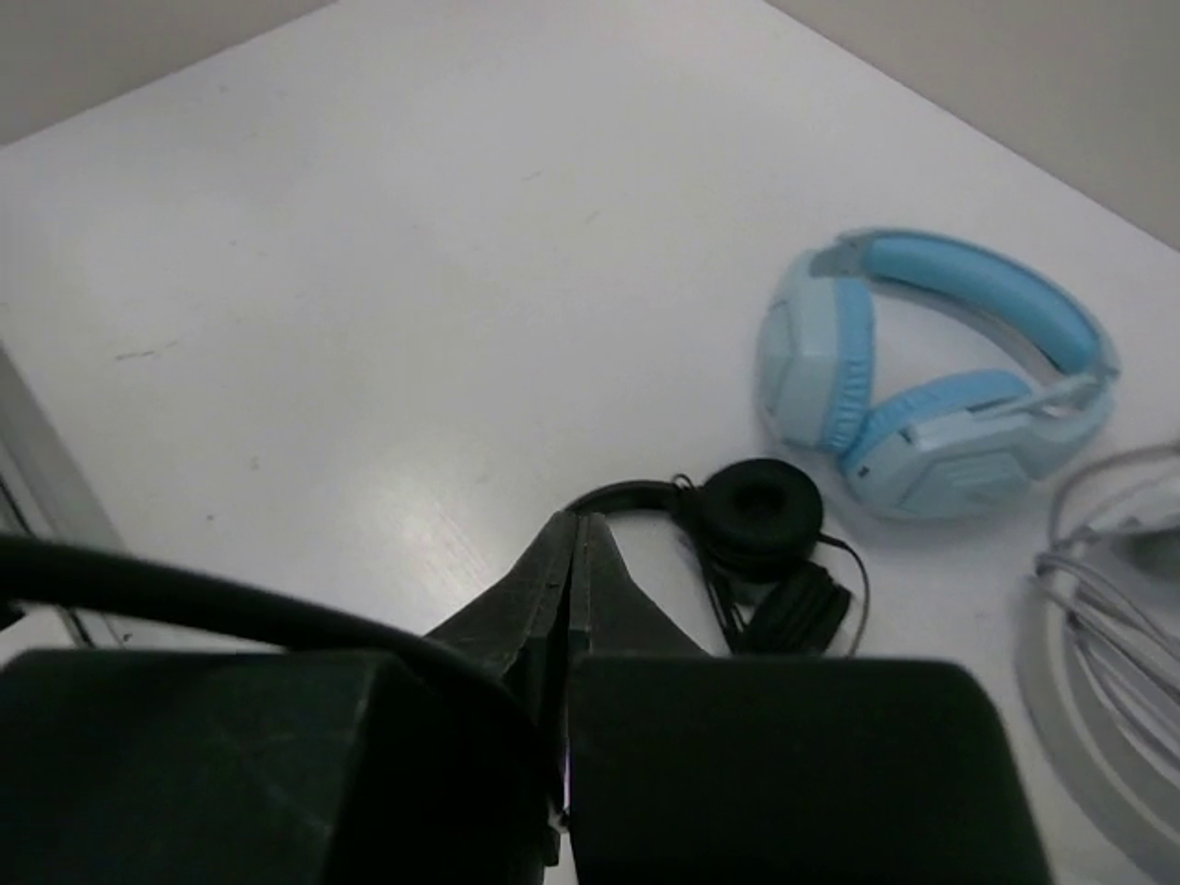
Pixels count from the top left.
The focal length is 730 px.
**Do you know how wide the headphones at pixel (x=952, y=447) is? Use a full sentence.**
Edge to edge, the headphones at pixel (x=952, y=447) spans 7.3 in.

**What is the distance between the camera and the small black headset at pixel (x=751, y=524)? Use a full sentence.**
Seen from the camera, the small black headset at pixel (x=751, y=524) lies at a depth of 14.8 in.

